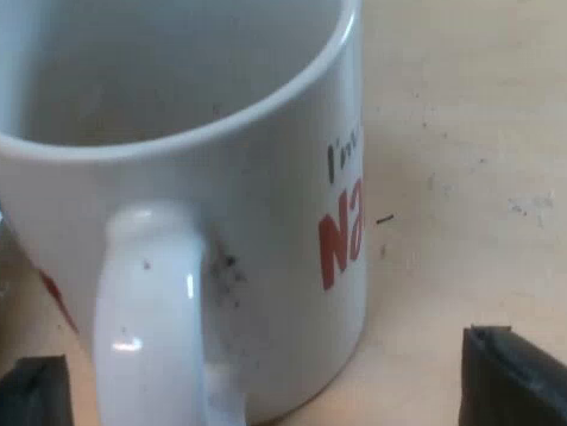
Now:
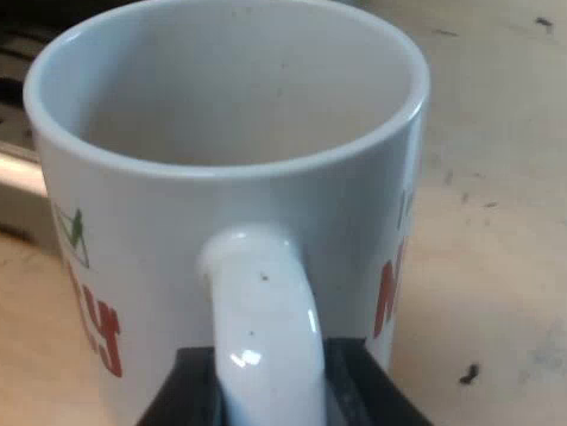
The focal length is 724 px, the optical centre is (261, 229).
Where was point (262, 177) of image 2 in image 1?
moved
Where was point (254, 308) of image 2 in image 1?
moved
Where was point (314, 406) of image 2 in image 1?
moved
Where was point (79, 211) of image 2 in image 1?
moved
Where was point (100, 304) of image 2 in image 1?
moved
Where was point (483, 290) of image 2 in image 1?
[394, 381]
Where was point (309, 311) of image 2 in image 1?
moved
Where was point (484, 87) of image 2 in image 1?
hidden
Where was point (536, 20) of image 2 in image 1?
out of view
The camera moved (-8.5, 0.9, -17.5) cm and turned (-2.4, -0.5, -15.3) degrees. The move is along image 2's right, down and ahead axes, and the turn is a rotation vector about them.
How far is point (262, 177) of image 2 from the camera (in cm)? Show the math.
In image 1: it moved, so can't triangulate
Depth ≈ 12.5 cm
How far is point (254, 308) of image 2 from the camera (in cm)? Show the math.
In image 1: it moved, so can't triangulate
Depth ≈ 10.9 cm
